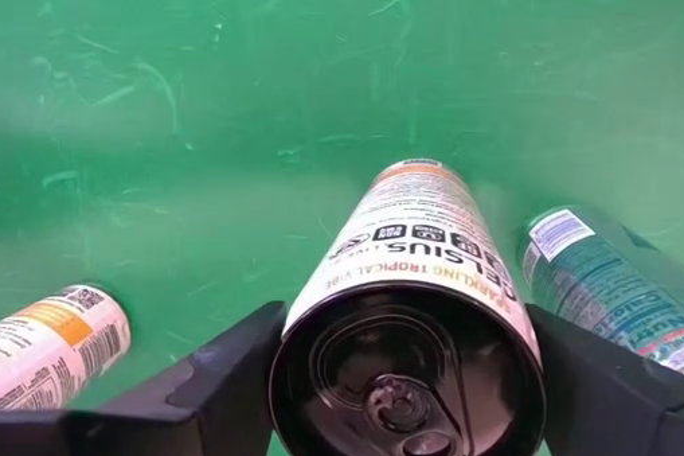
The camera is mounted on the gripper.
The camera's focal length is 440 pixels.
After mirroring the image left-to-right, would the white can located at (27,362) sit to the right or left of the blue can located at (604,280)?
right
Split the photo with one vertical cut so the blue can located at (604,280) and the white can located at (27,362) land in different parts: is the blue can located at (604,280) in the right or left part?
right
